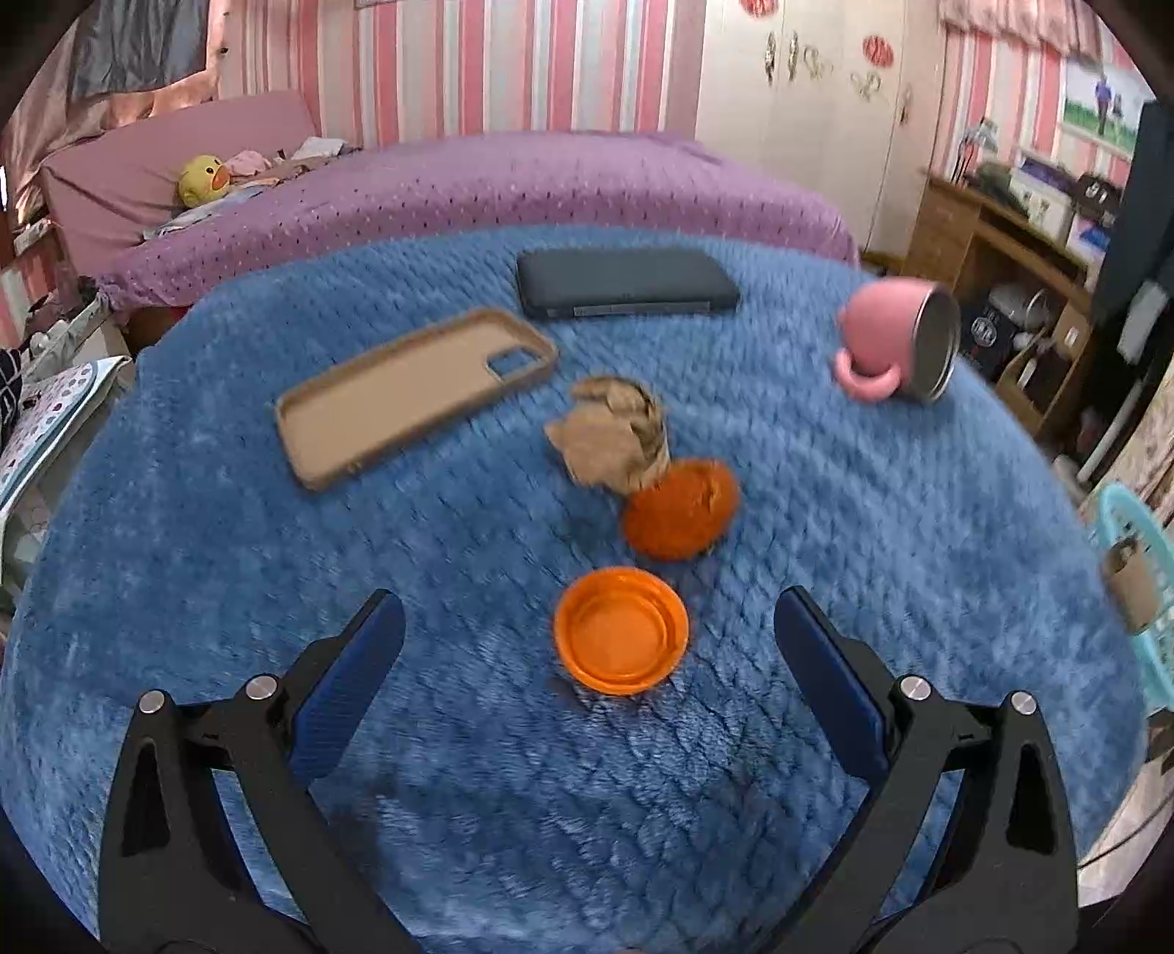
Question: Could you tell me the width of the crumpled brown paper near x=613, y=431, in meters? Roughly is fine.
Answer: approx. 0.04 m

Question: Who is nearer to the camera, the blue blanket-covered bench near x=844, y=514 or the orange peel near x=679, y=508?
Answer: the orange peel

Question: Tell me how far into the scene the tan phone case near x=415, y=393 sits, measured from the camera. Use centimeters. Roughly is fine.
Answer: approx. 22 cm

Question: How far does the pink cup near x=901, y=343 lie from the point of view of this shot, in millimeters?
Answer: approx. 216 mm

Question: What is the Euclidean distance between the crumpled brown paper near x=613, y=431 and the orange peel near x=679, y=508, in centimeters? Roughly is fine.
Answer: approx. 4 cm

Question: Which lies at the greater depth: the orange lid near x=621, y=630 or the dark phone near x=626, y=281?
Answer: the dark phone

